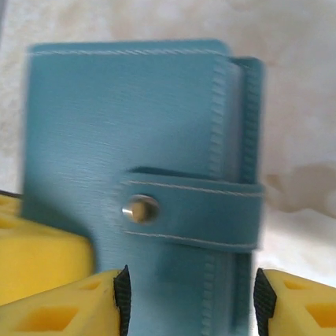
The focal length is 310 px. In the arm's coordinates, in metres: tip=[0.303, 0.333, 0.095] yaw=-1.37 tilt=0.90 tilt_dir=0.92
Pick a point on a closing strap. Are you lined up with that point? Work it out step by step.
Closing strap: pixel (198, 211)
Where the gripper would land if lowered vertically: (203, 282)
Gap right in the picture ~ 0.002 m
Gap up in the picture ~ 0.022 m
Picture right, in the arm's axes = (cos(yaw), sin(yaw)) = (cos(-1.37), sin(-1.37)) = (0.199, -0.980)
Picture up, in the arm's axes = (-sin(yaw), cos(yaw)) = (0.980, 0.199)
Move = gap right * picture right + gap up * picture up = 0.002 * (0.199, -0.980) + 0.022 * (0.980, 0.199) = (0.022, 0.002) m
Target = tip + move = (0.303, 0.333) + (0.022, 0.002) = (0.325, 0.335) m
Distance to move = sqrt(0.022**2 + 0.002**2) = 0.022 m
Lined up (within 0.02 m)? 0.022 >= 0.02, so no
